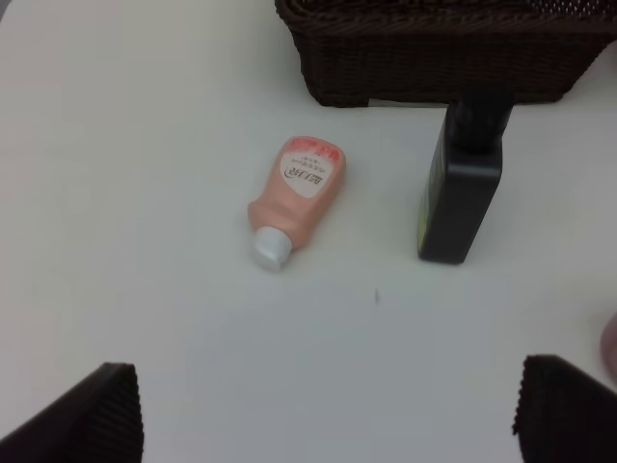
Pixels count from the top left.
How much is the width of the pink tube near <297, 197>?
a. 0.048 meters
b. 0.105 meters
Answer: a. 0.048 meters
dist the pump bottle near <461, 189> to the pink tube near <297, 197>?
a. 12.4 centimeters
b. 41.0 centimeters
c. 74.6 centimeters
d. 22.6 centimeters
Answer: a. 12.4 centimeters
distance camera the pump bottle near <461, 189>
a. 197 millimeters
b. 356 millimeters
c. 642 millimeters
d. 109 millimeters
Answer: b. 356 millimeters
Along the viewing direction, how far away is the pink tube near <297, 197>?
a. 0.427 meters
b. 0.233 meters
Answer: a. 0.427 meters
